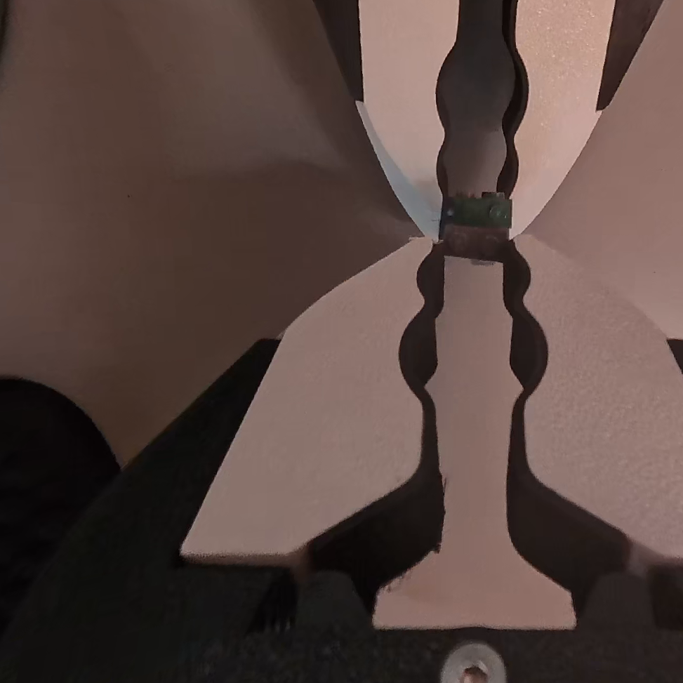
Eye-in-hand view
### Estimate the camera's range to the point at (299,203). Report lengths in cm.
Around 23.7cm.

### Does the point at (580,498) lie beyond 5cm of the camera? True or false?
True

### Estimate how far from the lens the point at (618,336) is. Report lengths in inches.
It's roughly 3.5in from the lens.

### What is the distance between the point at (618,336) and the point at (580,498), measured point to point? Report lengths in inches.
I'd say 1.3in.

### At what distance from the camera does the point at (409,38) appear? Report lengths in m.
Looks like 0.143m.

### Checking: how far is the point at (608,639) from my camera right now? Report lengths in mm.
Depth: 51mm.

